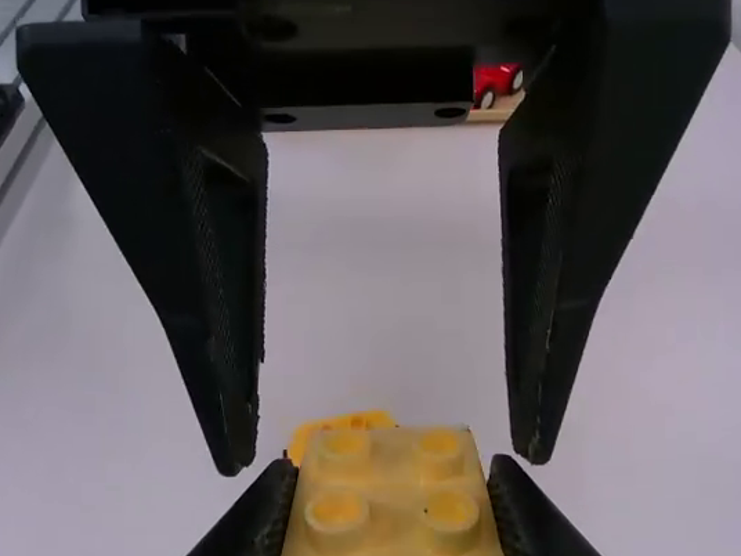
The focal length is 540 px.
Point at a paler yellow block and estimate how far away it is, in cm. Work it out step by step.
Position in the image: (391, 535)
Opposite edges: (289, 521), (494, 521)
Apparent size = 494 - 289 = 205 px
Actual size ≈ 3.0 cm
Depth = focal length · actual size / apparent size = 540 · 3.0 / 205 = 7.9 cm
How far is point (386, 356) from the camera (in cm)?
32.9
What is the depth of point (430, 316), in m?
0.35
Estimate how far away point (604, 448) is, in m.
0.30
